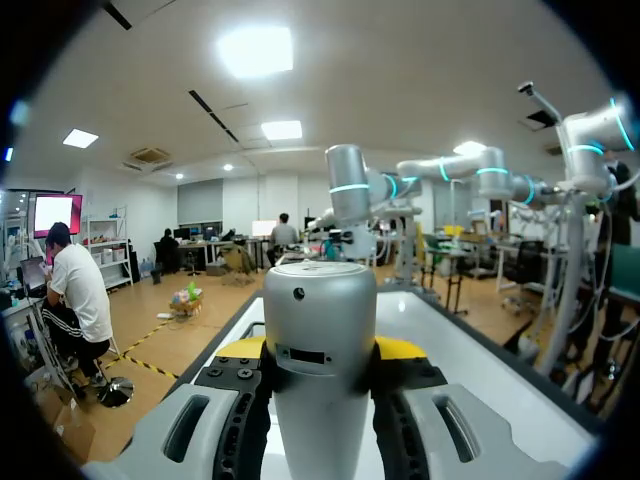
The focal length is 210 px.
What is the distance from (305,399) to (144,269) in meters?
5.713

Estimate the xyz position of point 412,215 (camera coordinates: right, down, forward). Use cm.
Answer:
(93.8, -34.4, 213.0)

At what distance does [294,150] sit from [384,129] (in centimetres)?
177.0

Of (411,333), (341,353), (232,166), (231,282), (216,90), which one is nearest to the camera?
(341,353)

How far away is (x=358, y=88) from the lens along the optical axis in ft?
6.385

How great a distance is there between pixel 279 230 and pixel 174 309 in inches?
98.35

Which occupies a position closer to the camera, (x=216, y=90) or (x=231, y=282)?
(x=216, y=90)

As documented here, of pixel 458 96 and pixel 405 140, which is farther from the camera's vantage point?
pixel 405 140

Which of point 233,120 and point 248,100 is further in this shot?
point 233,120

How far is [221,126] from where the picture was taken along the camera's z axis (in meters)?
2.533

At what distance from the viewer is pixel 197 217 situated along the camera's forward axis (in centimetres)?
490.6

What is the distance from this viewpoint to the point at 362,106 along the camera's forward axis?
237.1cm

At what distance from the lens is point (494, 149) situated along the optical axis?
488 millimetres

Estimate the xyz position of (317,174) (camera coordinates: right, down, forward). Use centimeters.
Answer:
(-19.0, -178.6, 497.4)

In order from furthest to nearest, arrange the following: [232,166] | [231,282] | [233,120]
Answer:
[232,166], [231,282], [233,120]

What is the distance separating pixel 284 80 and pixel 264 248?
12.631 ft

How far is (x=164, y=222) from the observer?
4.521 meters

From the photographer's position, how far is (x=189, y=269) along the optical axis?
4.586 metres

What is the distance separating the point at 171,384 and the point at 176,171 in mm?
4620

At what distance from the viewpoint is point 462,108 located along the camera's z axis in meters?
1.956

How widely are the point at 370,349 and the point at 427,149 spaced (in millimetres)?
4697

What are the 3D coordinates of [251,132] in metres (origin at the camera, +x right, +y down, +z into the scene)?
(-1.216, -1.899, 2.978)

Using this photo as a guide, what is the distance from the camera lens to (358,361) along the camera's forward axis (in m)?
0.076
